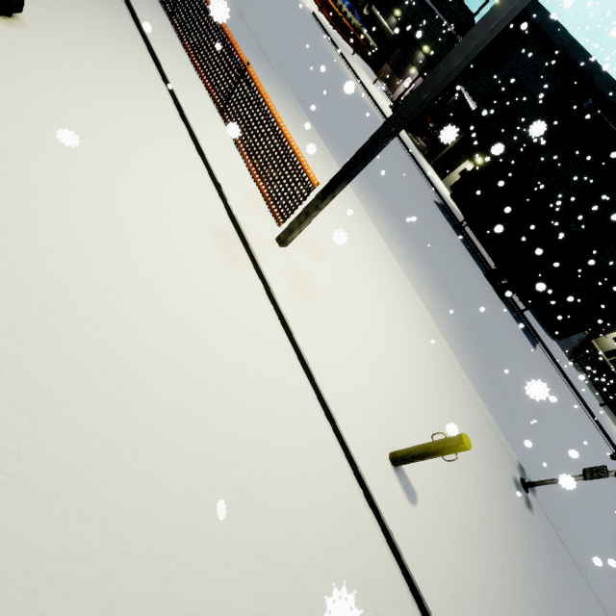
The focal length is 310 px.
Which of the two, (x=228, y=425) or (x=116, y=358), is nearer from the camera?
(x=116, y=358)

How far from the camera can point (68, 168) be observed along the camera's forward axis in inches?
142

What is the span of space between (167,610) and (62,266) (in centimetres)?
308

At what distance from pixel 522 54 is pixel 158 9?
2674 centimetres

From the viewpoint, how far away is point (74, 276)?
3.05m

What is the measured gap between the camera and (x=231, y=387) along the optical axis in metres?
3.57

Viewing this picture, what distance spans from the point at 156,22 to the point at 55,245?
653 cm

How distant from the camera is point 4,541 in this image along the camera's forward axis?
1.97 m

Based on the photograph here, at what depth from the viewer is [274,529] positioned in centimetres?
309

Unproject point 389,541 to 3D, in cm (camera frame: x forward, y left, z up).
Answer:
(390, -103, -296)

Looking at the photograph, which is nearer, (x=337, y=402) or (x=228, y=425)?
(x=228, y=425)

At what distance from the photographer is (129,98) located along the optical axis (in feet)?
16.3

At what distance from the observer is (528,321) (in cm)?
1973

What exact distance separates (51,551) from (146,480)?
0.67 meters

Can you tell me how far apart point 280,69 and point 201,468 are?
14097 mm

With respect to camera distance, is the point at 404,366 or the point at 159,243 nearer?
the point at 159,243

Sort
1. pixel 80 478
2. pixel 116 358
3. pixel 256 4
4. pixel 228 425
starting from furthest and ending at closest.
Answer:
pixel 256 4 → pixel 228 425 → pixel 116 358 → pixel 80 478

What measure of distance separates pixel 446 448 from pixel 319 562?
2.01m

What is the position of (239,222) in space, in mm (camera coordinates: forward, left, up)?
(5234, 1170, 1448)

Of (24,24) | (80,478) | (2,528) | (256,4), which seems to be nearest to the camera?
(2,528)

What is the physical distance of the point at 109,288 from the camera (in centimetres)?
322

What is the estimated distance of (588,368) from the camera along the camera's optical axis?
48.4 feet

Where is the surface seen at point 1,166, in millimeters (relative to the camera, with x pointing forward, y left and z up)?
(3111, 3097, 1434)
